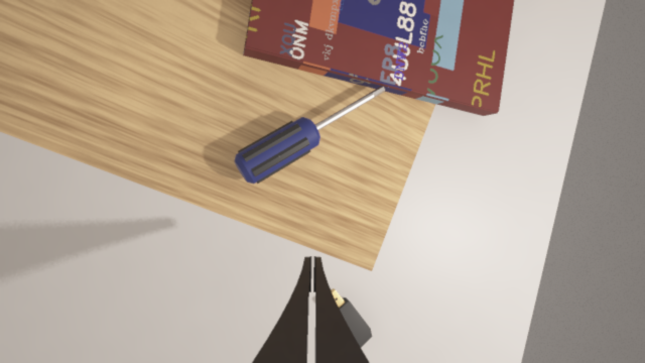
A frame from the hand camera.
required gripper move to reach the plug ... 2.7 cm to the right, 7.9 cm down and 4.2 cm forward
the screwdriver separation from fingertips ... 7.5 cm
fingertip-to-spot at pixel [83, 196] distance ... 13.8 cm
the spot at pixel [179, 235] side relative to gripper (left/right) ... Left
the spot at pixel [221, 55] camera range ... 22.9 cm
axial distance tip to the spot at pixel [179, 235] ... 4.2 cm
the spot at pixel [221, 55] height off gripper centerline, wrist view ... 9.3 cm up
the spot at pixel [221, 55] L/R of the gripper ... Left
